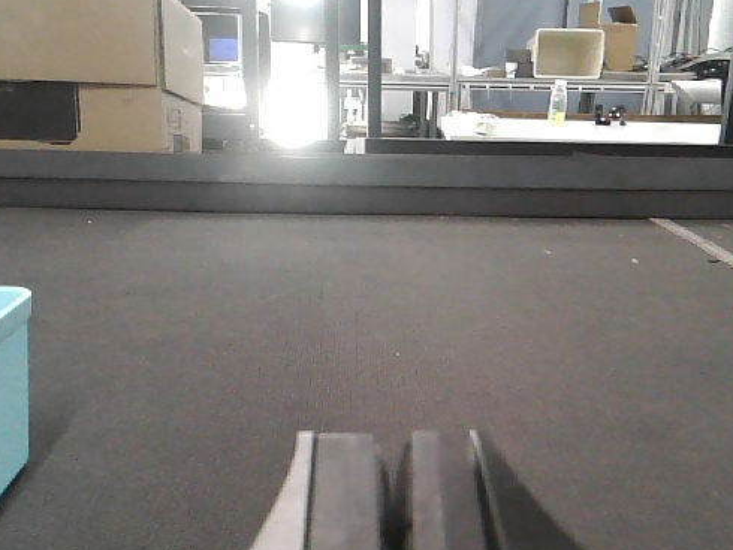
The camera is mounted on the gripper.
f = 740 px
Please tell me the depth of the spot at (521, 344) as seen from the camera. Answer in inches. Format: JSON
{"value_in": 23}
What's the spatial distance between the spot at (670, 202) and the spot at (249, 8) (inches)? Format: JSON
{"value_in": 41}
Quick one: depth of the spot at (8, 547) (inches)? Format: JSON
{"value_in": 14}
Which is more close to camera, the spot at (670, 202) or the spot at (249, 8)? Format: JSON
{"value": "spot at (670, 202)"}
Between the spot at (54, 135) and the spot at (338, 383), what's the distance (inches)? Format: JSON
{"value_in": 25}
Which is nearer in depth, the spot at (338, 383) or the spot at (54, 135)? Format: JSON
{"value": "spot at (338, 383)"}
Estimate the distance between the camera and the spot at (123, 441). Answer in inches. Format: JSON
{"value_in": 17}
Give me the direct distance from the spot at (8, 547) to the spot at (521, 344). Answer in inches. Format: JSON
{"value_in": 15}
